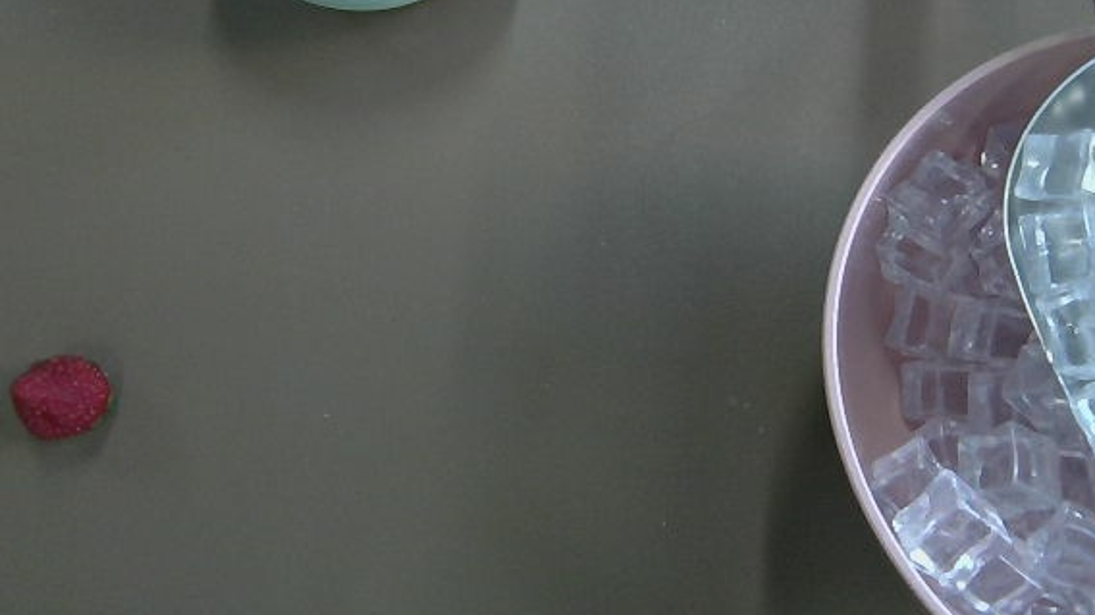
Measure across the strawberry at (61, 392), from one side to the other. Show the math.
True size: about 2.8 cm
Opposite edges: (51, 360), (75, 433)
Size in the image = sqrt((75 - 51)^2 + (433 - 360)^2) = 77 px
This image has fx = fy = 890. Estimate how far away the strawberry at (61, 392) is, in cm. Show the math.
Depth = focal length * true size / size in the image = 890 * 2.8 / 77 = 32.4 cm
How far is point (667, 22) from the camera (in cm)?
38.0
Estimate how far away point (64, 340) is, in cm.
35.6
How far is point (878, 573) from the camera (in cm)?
31.5
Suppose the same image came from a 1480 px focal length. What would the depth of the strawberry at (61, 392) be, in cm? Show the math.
Depth = focal length * true size / size in the image = 1480 * 2.8 / 77 = 53.8 cm
